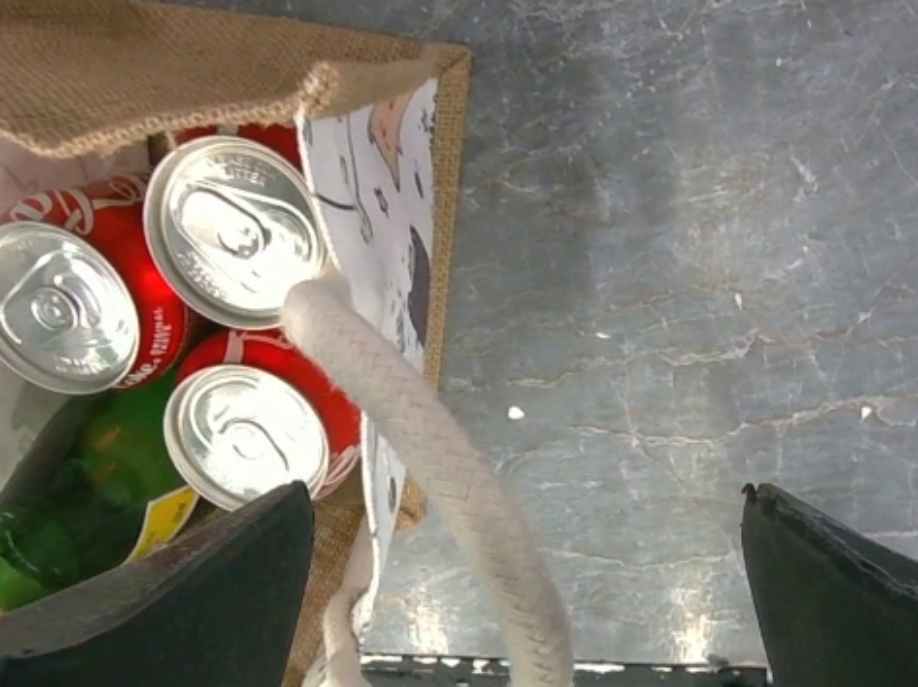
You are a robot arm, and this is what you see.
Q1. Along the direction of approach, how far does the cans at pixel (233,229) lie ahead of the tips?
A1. Approx. 9 cm.

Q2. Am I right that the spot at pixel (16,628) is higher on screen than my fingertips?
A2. No.

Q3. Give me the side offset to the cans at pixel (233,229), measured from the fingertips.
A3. Left 8 cm.

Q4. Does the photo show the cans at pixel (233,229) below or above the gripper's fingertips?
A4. Above.

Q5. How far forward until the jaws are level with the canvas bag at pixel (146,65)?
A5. Approx. 16 cm.

